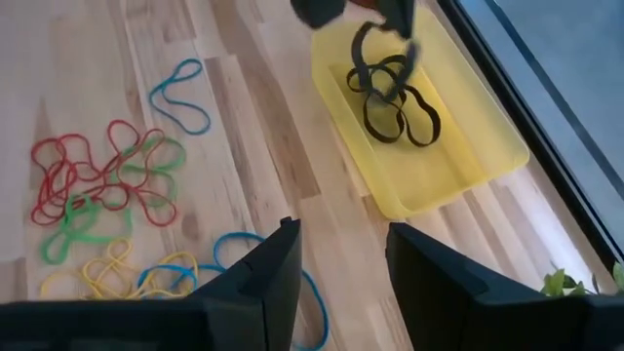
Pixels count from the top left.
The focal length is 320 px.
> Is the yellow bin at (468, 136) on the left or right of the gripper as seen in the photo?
Right
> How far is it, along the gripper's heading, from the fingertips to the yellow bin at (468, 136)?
About 337 mm
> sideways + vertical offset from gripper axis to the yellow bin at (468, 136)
Right by 198 mm / down by 46 mm
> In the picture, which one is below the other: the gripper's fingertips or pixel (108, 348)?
Pixel (108, 348)
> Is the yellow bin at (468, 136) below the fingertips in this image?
No
